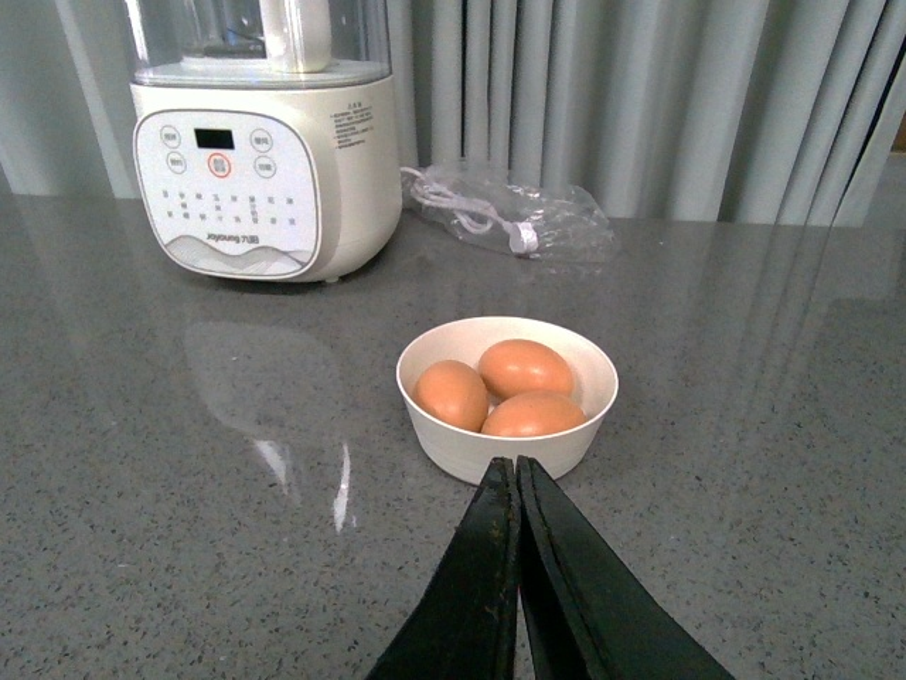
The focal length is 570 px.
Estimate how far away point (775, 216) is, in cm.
68.5
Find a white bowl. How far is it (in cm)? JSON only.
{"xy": [463, 452], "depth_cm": 27.2}
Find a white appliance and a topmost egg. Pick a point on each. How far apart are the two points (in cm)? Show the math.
White appliance: at (265, 140), depth ≈ 41.2 cm
Topmost egg: at (514, 367), depth ≈ 32.5 cm
Gap across the image ≈ 23.8 cm
Depth gap = 41.2 - 32.5 = 8.7 cm
Distance = √(gap across the image² + depth gap²) = √(23.8² + 8.7²) = 25.3 cm
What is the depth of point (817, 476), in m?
0.303
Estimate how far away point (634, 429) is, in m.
0.337
